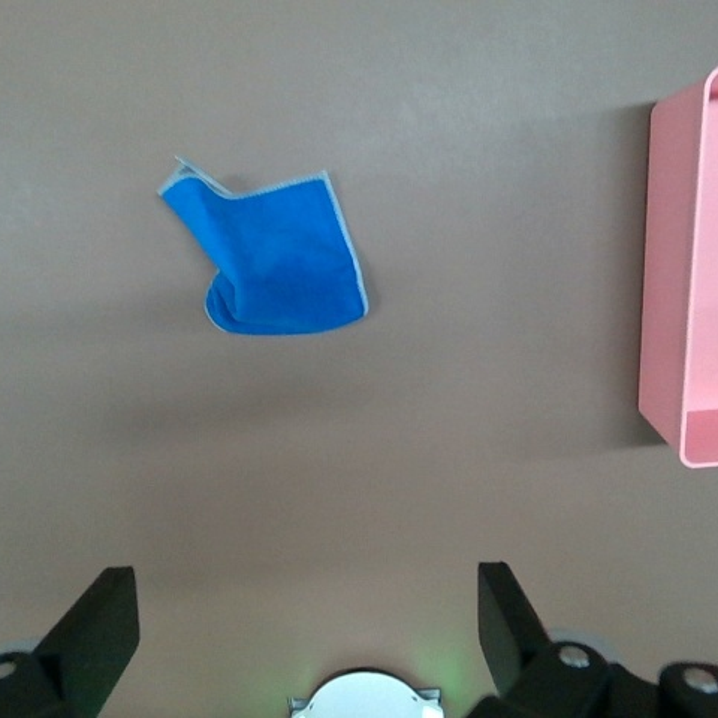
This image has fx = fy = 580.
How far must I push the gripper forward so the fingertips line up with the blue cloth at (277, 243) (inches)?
The forward distance from the fingertips along the gripper's pointing direction to the blue cloth at (277, 243) is 15.6 in.

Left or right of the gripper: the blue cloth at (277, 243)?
Compared with the jaws, the blue cloth at (277, 243) is off to the left.

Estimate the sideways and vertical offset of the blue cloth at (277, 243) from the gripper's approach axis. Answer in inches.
The in-plane displacement from the gripper axis to the blue cloth at (277, 243) amounts to 2.1 in left and 4.9 in up.

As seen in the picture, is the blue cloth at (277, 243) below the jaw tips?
No.

